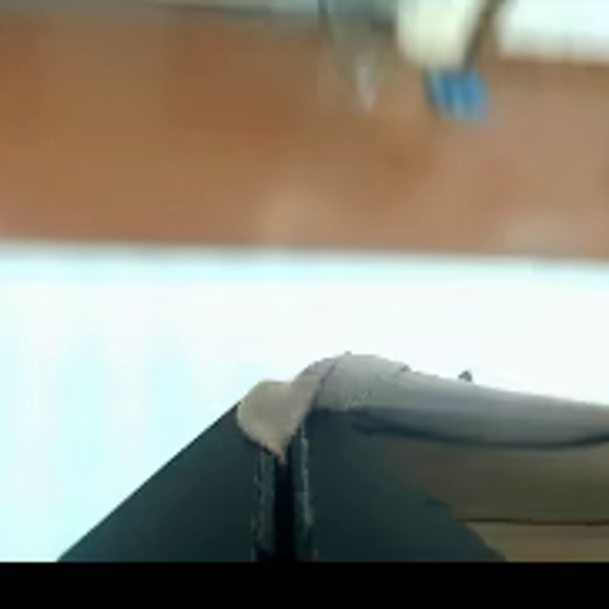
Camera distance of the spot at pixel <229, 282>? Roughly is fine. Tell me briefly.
Roughly 33 inches.
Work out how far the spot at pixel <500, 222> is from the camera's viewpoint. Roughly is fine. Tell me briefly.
Maybe 38 inches.
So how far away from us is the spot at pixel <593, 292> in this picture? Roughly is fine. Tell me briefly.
I'd say 37 inches.
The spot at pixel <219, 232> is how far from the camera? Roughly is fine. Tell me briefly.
34 inches or so.
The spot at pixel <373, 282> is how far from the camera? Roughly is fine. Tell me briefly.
Its depth is about 35 inches.
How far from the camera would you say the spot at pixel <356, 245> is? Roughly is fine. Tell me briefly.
Roughly 35 inches from the viewpoint.
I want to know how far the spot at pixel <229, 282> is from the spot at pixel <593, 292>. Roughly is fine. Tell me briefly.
The distance is about 17 inches.
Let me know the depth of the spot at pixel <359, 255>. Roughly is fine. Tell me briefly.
35 inches.
